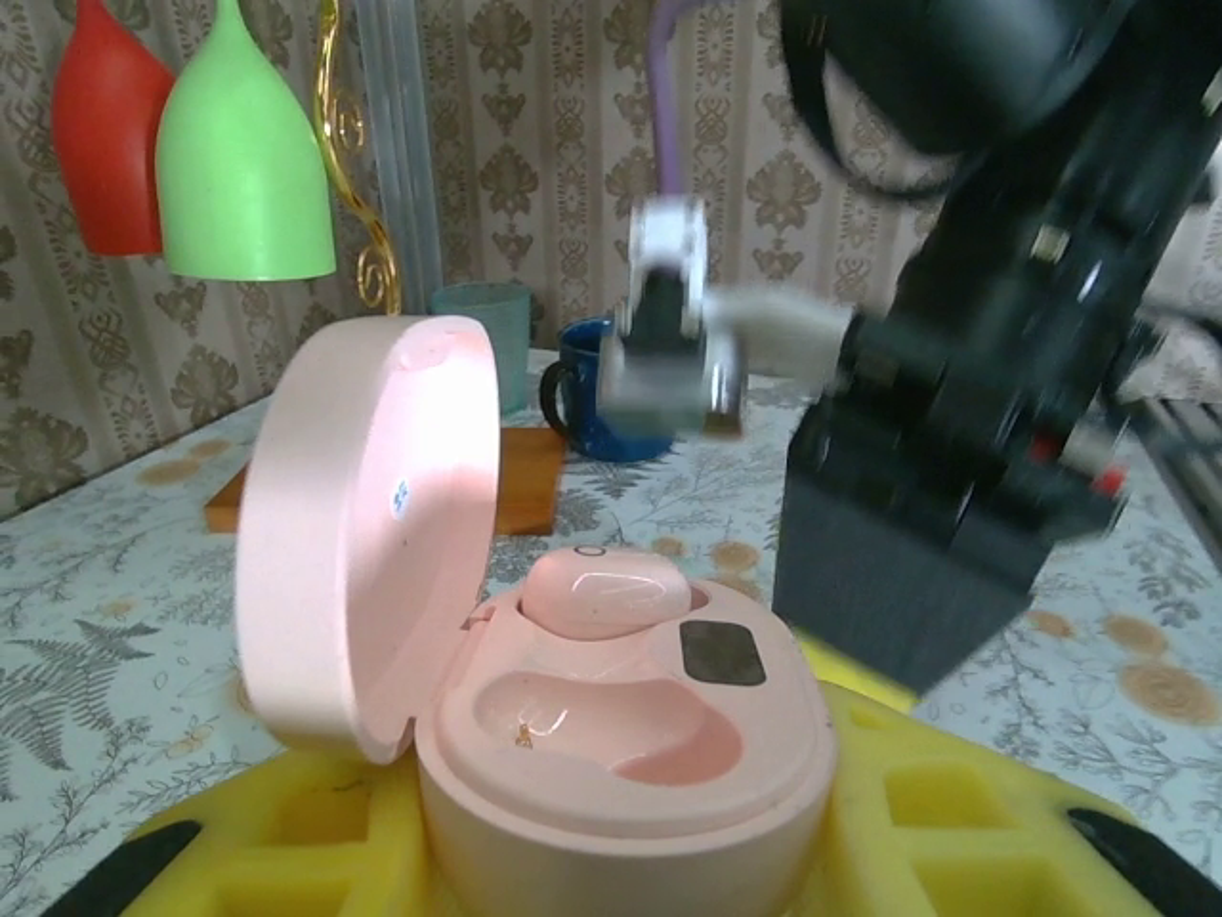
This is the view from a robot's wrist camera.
Question: To check whether a tray fits between them, you run a ruler from the lid toward the seated earbud at (x=583, y=593). Which way in the picture does it point, right or left?
Answer: Right.

Question: In the camera image, which one lacks the other on its right side: the seated earbud at (x=583, y=593) or the lid?
Answer: The seated earbud.

Question: Zoomed in at the bottom of this image and scrolling up, which of the dark blue mug or the lid comes into view first?
Answer: The lid.

Question: Suppose a person claims the dark blue mug is farther from the lens than the lid. Is that person wrong or right?
Answer: Right.

